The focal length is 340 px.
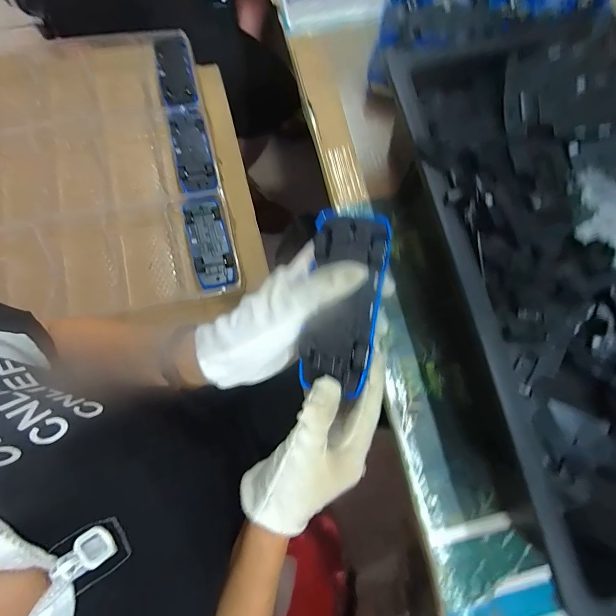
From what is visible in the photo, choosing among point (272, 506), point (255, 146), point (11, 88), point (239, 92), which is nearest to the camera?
point (272, 506)

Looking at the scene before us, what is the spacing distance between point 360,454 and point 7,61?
79.8 cm

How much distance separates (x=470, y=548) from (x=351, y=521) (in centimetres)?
104.5

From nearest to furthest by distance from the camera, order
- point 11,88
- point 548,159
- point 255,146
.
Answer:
point 548,159 < point 11,88 < point 255,146

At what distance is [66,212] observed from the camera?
462 millimetres

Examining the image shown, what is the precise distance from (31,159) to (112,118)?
139 millimetres

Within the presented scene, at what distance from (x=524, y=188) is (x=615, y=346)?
0.579 feet

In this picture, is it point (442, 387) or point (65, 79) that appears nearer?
point (442, 387)

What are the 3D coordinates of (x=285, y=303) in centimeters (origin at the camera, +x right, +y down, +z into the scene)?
(-1.5, -0.3, 22.9)

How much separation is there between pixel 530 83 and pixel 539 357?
240 millimetres

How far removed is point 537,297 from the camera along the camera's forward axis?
0.972 ft

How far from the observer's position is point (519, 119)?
0.967ft

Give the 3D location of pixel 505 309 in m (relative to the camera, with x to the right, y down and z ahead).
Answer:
(0.174, 0.001, 0.297)

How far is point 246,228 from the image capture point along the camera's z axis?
557 mm

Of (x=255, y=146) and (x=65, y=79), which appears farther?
(x=255, y=146)

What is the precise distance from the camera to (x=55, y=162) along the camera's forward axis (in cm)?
53.0

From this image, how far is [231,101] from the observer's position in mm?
685

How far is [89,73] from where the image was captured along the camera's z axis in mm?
566

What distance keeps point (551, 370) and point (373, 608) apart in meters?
1.095

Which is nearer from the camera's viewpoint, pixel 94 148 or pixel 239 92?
pixel 94 148

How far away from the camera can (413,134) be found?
0.282 meters

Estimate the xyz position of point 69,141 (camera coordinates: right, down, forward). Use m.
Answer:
(-0.370, -0.259, 0.524)

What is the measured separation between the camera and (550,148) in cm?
29.9
